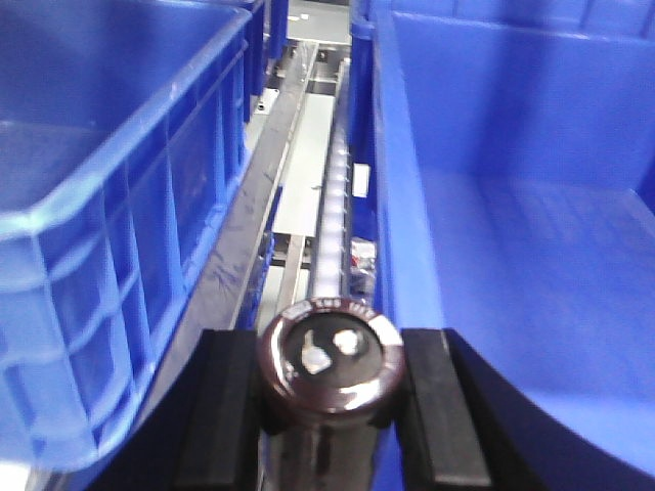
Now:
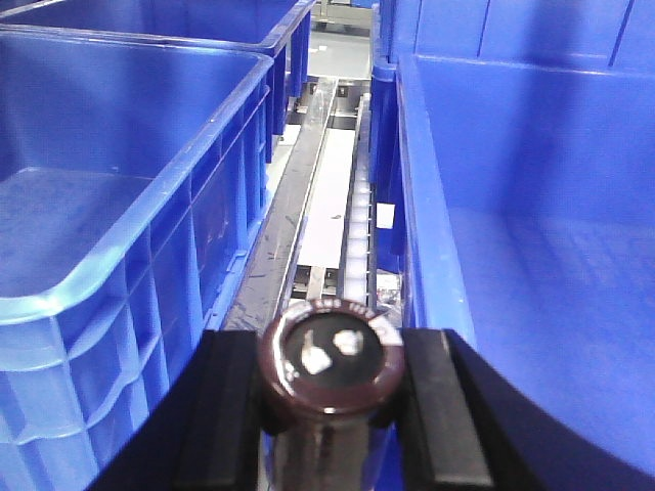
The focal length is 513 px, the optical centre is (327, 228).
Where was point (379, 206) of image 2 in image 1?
[356, 166]
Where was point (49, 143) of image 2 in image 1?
[23, 96]
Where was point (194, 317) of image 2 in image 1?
[173, 261]
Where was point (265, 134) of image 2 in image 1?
[243, 91]
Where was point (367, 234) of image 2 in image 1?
[344, 194]
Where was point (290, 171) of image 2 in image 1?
[268, 130]
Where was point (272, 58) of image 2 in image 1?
[250, 12]
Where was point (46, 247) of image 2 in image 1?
[23, 198]
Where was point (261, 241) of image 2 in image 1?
[239, 196]
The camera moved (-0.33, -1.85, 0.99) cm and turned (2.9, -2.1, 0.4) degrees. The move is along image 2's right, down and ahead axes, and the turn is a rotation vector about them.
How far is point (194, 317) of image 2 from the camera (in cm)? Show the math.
Same point in image 1: (173, 261)
Lens distortion: small
With the camera's turn undone = (173, 261) rotated by (-2.9, 2.1, -0.4) degrees = (193, 288)
Shift in y = 288 - 317 = -29 px
Pixels from centre = 288 - 228 = 60 px
Depth = (focal length * move down - pixels from centre * move ahead) / shift = (513 * (-1.85) - 60 * 0.99) / (-29) = (-949.05 - 59.4) / (-29) = -1008.45 / (-29) = 34.8 cm
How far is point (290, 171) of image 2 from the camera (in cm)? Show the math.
Same point in image 1: (268, 130)
Lens distortion: small
With the camera's turn undone = (268, 130) rotated by (-2.9, 2.1, -0.4) degrees = (287, 157)
Shift in y = 157 - 171 = -14 px
Pixels from centre = 157 - 228 = -71 px
Depth = (focal length * move down - pixels from centre * move ahead) / shift = (513 * (-1.85) - (-71) * 0.99) / (-14) = (-949.05 - (-70.29)) / (-14) = -878.76 / (-14) = 62.8 cm
